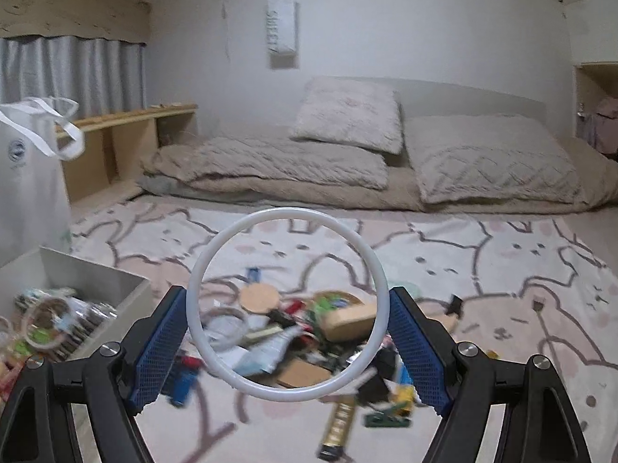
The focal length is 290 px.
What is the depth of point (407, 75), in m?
1.048
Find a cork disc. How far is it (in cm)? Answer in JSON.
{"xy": [259, 296], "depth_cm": 45.5}
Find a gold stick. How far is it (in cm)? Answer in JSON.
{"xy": [339, 426], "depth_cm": 23.4}
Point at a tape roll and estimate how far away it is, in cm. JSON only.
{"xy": [224, 325], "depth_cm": 40.3}
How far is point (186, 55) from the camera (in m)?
1.215
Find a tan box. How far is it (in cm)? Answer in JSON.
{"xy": [347, 320], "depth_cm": 33.0}
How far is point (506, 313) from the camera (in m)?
0.357
